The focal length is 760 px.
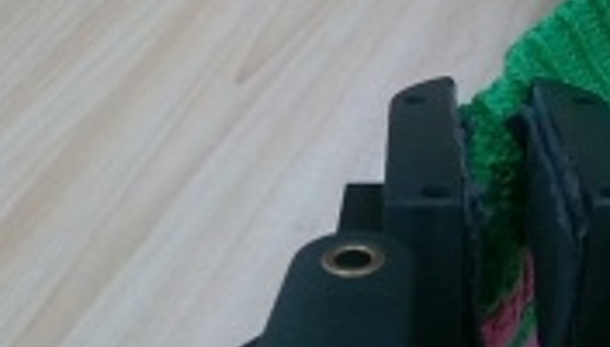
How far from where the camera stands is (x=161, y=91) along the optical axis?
259 mm

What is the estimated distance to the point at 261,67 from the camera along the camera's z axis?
252mm

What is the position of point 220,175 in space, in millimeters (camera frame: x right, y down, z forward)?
(-24, 0, 234)

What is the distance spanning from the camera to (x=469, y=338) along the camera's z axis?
82 millimetres

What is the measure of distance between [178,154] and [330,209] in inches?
2.20

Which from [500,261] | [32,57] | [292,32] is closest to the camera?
[500,261]

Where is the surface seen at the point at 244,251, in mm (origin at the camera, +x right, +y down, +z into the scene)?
(-16, 22, 217)

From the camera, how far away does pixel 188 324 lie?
0.690ft

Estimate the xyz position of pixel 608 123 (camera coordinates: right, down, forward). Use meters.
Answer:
(0.037, -0.006, 0.088)

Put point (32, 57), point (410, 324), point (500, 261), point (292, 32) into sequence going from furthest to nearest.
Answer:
point (32, 57)
point (292, 32)
point (500, 261)
point (410, 324)

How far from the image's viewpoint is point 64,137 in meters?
0.261

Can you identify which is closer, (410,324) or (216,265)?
(410,324)

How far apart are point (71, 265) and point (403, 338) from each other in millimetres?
185

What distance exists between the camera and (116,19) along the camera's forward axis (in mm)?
285

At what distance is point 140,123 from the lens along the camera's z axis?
254 mm

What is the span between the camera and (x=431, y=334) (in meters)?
0.078

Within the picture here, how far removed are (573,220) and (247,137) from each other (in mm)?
168

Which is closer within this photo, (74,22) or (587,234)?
(587,234)

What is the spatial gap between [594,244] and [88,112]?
216mm

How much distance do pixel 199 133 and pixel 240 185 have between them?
1.03 inches

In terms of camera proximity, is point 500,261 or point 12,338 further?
point 12,338

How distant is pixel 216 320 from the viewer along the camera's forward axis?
208mm
